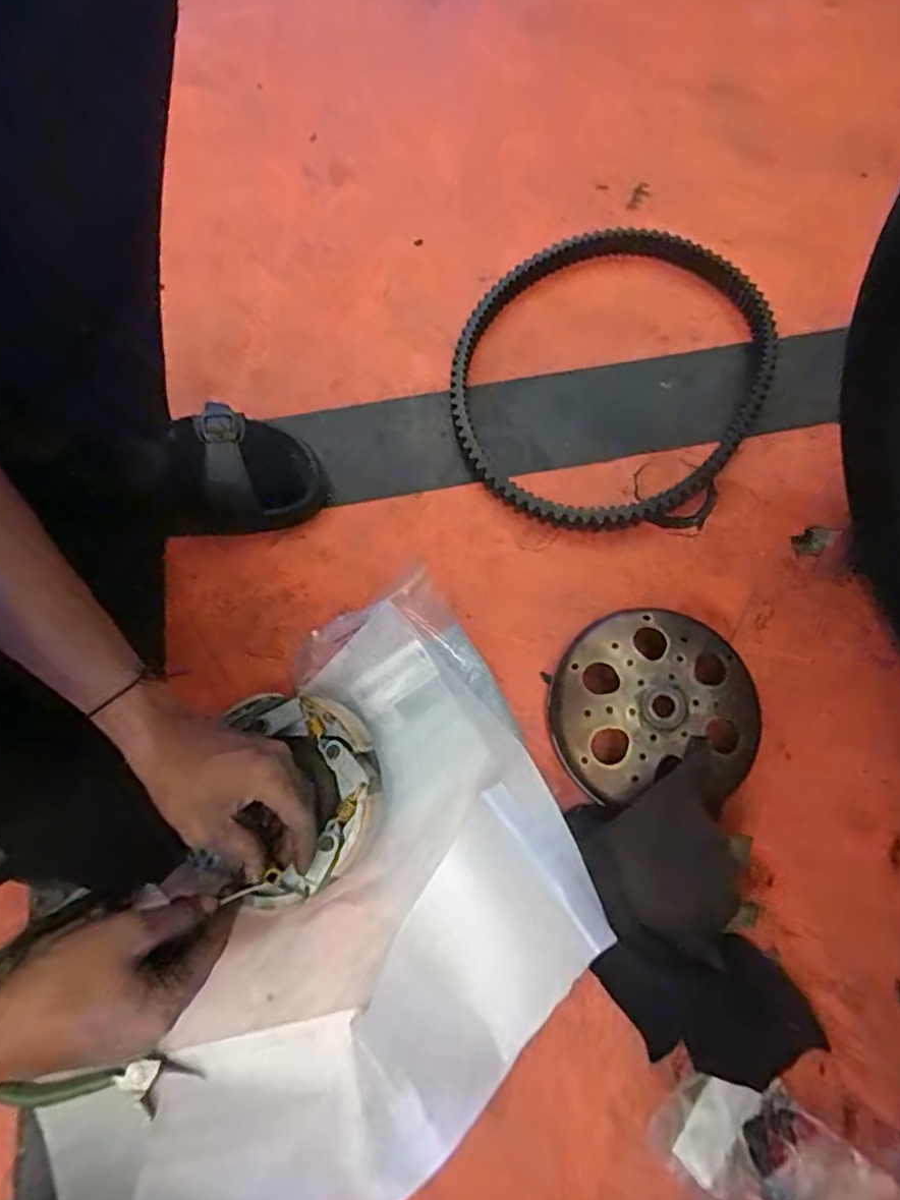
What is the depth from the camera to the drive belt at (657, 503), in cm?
54.8
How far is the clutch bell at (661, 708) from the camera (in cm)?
43.7
